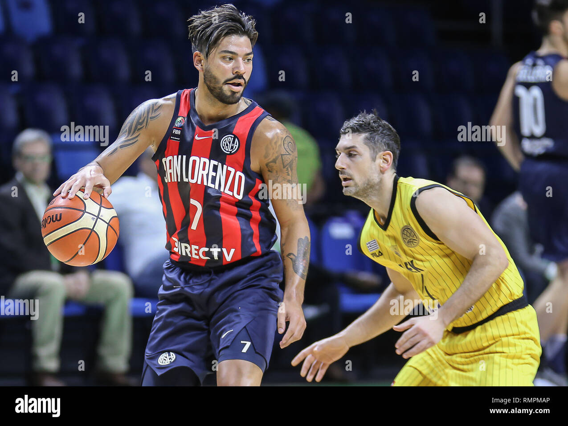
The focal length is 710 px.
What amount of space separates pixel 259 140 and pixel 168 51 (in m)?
4.22

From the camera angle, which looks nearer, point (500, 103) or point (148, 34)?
point (500, 103)

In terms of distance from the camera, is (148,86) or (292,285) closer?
(292,285)

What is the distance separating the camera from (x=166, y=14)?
23.6ft

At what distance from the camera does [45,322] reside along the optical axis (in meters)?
4.84

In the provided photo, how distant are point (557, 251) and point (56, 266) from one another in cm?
349

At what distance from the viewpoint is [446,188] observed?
2.89 metres

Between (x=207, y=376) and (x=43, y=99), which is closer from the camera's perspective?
(x=207, y=376)

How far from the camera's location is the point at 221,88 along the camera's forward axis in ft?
9.45

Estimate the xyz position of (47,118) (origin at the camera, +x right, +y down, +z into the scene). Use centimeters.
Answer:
(-199, -80, 597)

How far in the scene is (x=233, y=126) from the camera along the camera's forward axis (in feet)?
9.54

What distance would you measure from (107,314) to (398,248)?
9.08 feet

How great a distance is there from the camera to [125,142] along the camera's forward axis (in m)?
3.01

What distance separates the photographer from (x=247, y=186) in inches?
113

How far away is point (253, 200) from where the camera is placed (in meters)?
2.90

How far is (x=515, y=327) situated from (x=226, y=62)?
161 cm

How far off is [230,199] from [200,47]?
25.7 inches

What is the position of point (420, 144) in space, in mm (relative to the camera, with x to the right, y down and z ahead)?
(1350, -682, 7023)

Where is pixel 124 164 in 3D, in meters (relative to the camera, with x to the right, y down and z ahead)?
(-0.68, -0.21, 3.02)

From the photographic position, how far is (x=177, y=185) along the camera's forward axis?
9.59 feet

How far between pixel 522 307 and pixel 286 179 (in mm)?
1138
